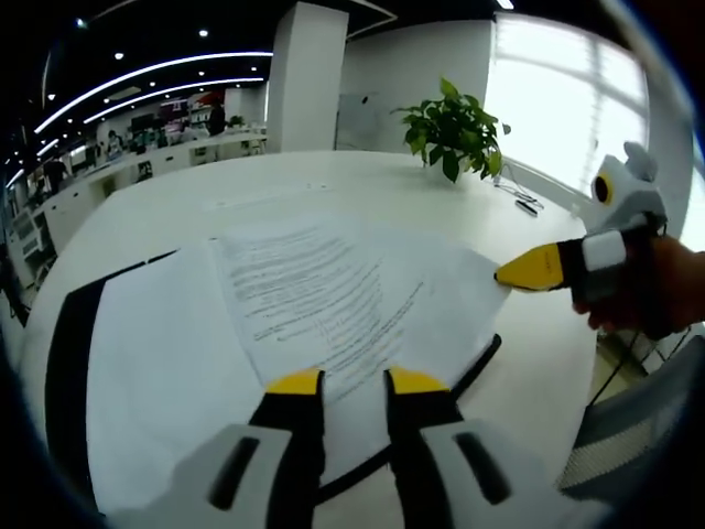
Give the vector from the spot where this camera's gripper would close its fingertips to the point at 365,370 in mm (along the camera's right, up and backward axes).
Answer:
(4, -16, -34)

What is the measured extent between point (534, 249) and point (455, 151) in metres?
0.635

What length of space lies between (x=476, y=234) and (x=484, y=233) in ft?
0.097

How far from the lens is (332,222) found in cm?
33.9

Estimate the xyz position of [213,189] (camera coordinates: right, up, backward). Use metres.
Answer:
(-0.349, 0.185, -0.471)

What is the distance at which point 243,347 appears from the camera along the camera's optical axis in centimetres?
15.2

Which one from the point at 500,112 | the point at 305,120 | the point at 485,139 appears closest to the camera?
the point at 485,139

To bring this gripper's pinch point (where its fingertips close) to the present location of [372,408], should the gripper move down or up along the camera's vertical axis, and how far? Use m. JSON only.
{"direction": "down", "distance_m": 0.032}

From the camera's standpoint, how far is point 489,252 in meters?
0.339

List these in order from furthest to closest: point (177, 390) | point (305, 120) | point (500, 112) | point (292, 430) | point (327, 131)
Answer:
point (327, 131)
point (305, 120)
point (500, 112)
point (177, 390)
point (292, 430)

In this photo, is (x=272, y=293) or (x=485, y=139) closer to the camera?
(x=272, y=293)

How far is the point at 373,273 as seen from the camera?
0.244m

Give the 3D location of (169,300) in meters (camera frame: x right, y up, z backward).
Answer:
(-0.188, -0.036, -0.176)

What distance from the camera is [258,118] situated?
17.283ft

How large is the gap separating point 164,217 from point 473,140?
78.0cm

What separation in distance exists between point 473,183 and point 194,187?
1006 millimetres

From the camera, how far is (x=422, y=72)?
2014mm

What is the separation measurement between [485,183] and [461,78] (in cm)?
190.0

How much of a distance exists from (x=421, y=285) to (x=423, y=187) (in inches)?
18.43

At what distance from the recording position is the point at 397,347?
0.549ft

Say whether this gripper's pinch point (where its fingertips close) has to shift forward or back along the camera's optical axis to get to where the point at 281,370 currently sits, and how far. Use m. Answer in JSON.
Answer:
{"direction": "forward", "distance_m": 0.026}

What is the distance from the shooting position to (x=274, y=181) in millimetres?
527

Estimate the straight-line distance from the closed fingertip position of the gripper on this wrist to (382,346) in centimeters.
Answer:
5.5

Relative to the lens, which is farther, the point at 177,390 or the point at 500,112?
the point at 500,112

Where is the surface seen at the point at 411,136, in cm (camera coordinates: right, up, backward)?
(20.0, 45.3, -71.5)

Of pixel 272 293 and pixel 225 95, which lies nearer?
pixel 272 293

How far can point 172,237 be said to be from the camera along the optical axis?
0.279 meters
